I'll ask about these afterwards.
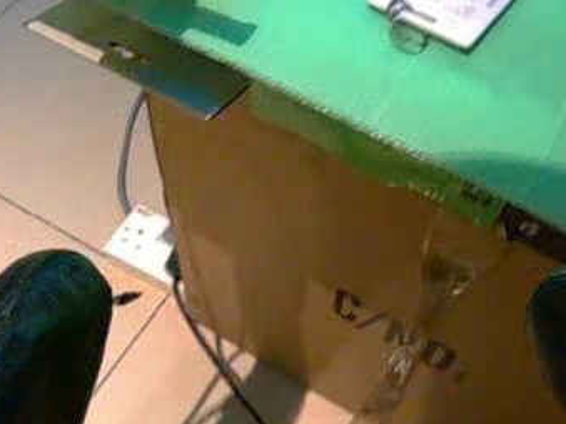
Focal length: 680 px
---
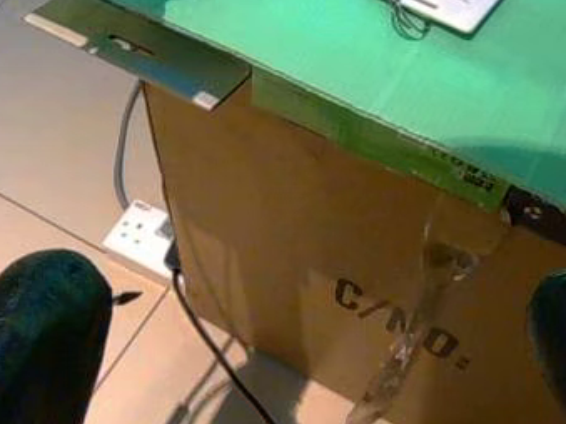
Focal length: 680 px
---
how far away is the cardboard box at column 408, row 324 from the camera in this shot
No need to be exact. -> 531 millimetres
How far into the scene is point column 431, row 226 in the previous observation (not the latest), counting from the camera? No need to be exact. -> 403 millimetres
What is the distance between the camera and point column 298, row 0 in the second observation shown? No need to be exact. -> 289 millimetres
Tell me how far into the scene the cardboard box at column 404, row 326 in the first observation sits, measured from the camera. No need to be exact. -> 522 millimetres
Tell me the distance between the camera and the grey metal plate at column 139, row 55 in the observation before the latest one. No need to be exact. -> 339 millimetres
